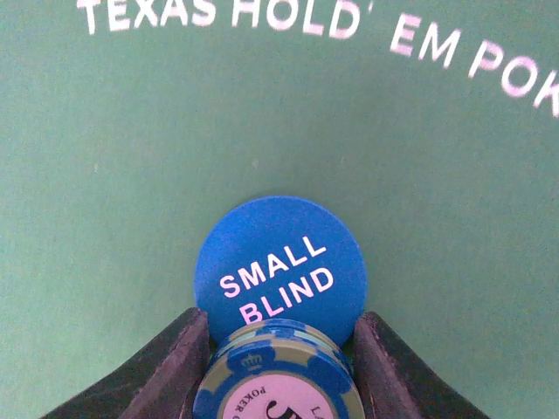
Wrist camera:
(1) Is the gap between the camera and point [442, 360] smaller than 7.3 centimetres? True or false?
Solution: false
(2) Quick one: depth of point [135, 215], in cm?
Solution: 10.2 centimetres
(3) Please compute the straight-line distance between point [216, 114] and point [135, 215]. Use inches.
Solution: 1.5 inches
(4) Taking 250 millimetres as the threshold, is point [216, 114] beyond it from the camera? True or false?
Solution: false
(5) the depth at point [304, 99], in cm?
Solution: 10.0 centimetres
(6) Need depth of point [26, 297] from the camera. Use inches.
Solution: 4.1 inches
